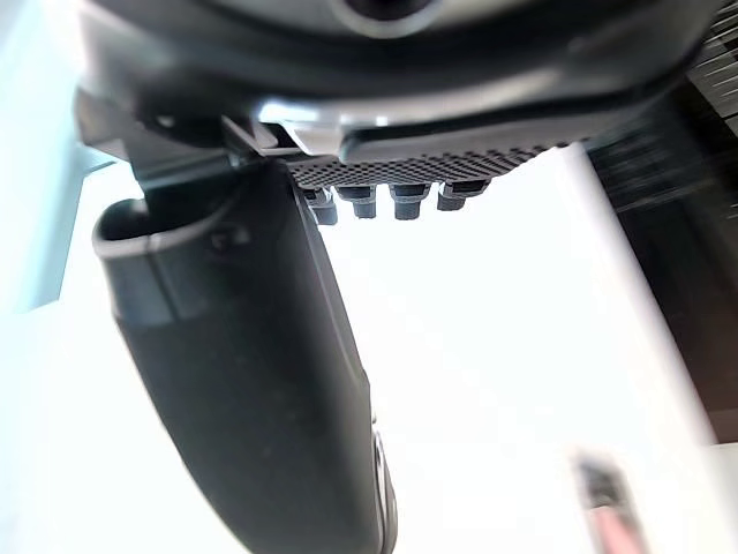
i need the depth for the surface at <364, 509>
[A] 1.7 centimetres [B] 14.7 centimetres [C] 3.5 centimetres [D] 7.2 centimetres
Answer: [D]
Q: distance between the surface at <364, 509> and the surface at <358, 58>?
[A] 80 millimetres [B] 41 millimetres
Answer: [A]
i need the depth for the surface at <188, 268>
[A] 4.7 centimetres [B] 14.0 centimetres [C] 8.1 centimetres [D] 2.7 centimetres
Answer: [A]
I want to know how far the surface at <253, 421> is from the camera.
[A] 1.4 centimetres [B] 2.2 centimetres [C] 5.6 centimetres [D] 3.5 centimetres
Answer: [C]
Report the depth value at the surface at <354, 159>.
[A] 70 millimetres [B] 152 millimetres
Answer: [A]
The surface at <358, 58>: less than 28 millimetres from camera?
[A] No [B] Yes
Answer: [A]
